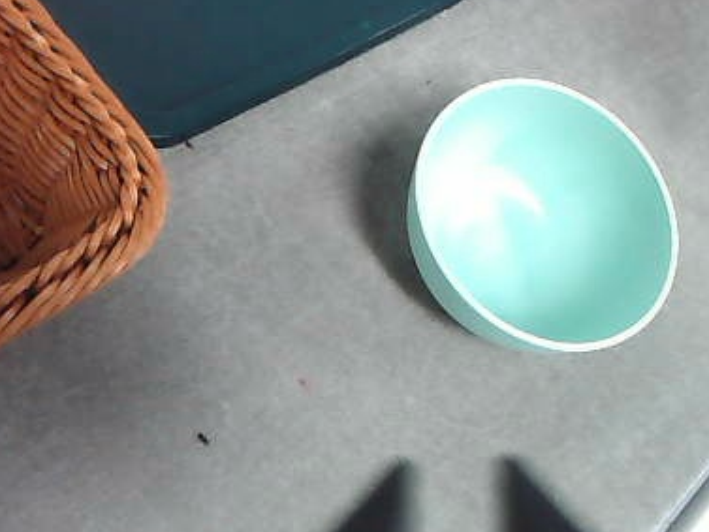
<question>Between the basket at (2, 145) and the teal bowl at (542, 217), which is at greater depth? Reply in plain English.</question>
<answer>The teal bowl is the farther one.</answer>
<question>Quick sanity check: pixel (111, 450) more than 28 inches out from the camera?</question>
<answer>no</answer>
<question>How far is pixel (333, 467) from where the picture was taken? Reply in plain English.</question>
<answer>Its depth is about 13.3 inches.</answer>
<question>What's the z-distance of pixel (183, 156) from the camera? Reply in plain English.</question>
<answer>14.4 inches.</answer>
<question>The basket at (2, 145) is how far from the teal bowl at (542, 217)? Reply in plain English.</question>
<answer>Somewhere around 8.9 inches.</answer>
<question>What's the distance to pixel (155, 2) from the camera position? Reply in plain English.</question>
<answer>Pixel (155, 2) sits about 15.1 inches away.</answer>
